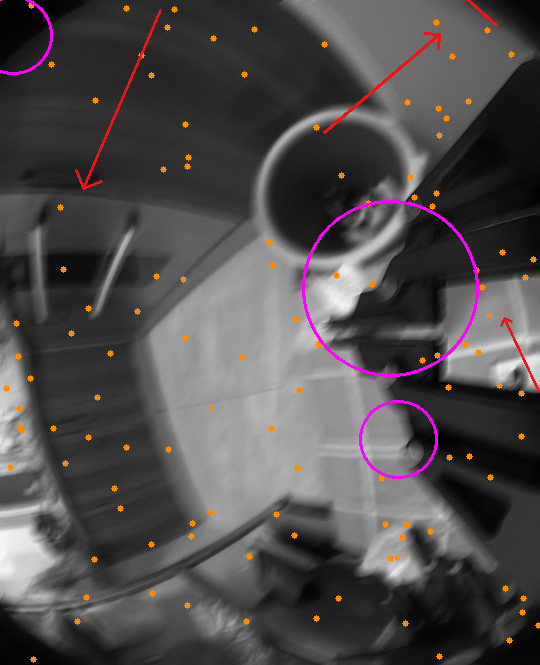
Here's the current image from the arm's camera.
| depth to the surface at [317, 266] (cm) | 32.6 |
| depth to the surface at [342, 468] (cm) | 36.1 |
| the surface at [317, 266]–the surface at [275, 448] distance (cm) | 65.6 |
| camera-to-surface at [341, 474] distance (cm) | 36.2 |
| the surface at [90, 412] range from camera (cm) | 101.8 |
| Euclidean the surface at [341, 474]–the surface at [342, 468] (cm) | 1.2 |
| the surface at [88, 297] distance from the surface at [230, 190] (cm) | 60.2 |
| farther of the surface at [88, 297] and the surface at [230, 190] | surface at [88, 297] |
